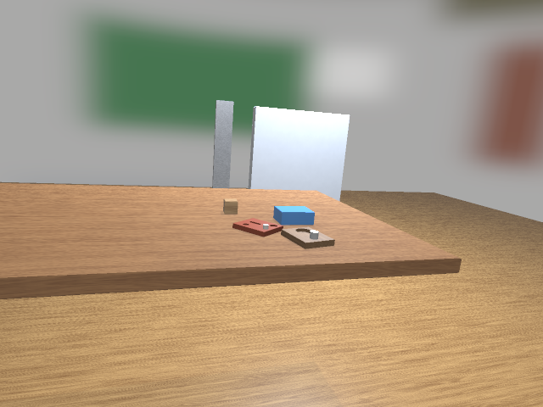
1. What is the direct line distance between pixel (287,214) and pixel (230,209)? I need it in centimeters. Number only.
14.8
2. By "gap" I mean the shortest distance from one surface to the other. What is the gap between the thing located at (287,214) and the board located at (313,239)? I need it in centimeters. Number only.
5.4
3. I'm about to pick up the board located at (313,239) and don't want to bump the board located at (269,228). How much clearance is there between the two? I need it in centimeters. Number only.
1.4
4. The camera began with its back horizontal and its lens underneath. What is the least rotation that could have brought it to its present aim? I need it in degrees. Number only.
78
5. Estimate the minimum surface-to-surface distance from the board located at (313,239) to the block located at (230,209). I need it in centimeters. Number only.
17.4
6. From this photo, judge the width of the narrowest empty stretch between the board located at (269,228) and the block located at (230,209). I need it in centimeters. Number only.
7.4
